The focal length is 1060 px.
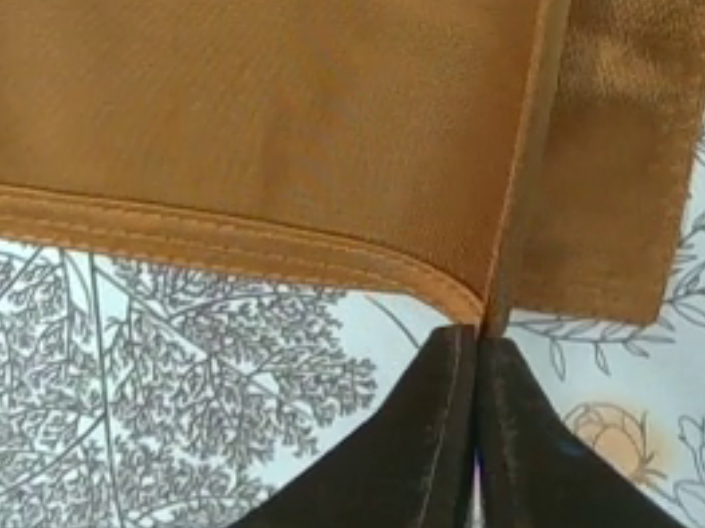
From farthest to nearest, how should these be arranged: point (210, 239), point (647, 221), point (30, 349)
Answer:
1. point (30, 349)
2. point (210, 239)
3. point (647, 221)

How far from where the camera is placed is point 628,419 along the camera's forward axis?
201 mm

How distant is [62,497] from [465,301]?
0.11 m

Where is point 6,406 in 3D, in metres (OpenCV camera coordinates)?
(-0.073, 0.030, 0.235)

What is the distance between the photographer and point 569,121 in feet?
0.58

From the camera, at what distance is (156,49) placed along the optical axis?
0.19 meters

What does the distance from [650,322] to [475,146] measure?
4.7 centimetres

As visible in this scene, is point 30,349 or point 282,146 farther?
point 30,349

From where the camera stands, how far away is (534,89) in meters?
0.18

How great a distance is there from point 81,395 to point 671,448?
122mm

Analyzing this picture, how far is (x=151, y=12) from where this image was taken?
0.611ft

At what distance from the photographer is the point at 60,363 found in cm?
22.7

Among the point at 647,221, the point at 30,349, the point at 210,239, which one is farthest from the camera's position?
the point at 30,349

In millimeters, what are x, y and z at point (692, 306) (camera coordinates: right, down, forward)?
(63, 8, 187)

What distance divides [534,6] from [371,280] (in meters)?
0.06

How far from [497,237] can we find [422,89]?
0.098ft

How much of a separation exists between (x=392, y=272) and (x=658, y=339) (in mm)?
51

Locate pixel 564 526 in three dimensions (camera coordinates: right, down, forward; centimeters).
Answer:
(1.6, 2.0, 8.0)

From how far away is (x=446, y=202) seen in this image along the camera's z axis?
0.617 ft

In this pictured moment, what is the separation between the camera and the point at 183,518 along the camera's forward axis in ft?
0.78

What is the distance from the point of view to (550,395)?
0.665 feet

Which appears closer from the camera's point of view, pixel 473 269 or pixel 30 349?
pixel 473 269

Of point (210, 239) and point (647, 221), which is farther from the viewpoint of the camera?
point (210, 239)
